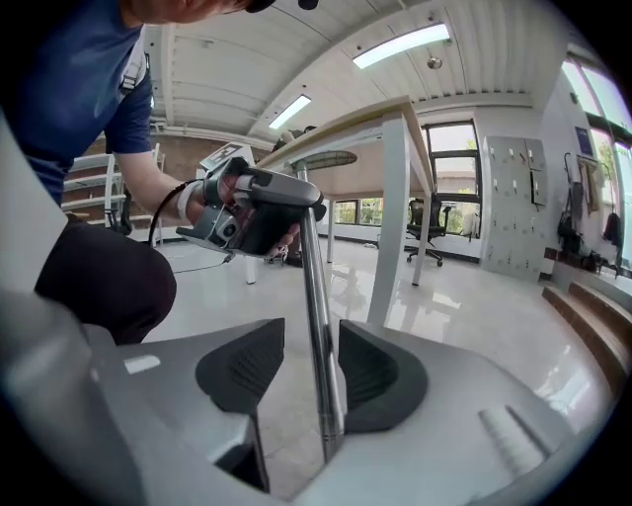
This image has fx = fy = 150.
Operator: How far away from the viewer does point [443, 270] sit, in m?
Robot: 1.363 m
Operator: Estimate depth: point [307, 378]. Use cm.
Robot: 36.2 cm
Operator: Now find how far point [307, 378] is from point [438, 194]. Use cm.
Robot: 317.1 cm
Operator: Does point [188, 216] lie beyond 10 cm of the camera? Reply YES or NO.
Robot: YES
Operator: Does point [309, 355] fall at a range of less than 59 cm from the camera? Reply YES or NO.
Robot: YES
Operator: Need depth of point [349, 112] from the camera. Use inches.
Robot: 96.0 in
